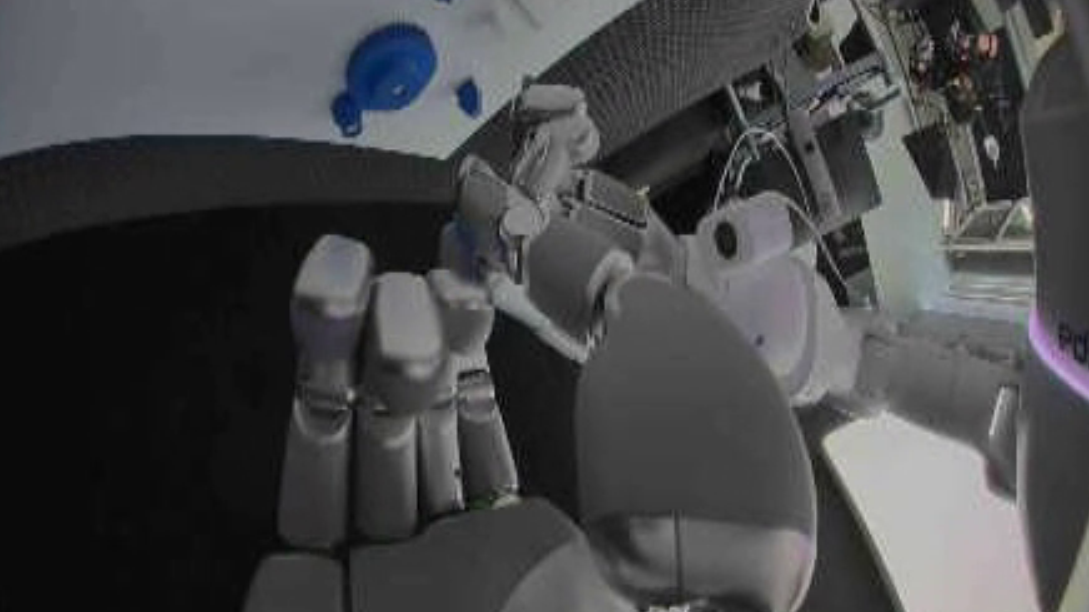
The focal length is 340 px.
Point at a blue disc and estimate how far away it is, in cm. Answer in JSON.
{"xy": [390, 68], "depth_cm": 18.2}
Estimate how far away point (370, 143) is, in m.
0.269
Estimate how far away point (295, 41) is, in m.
0.139
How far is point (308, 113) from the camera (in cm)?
19.4
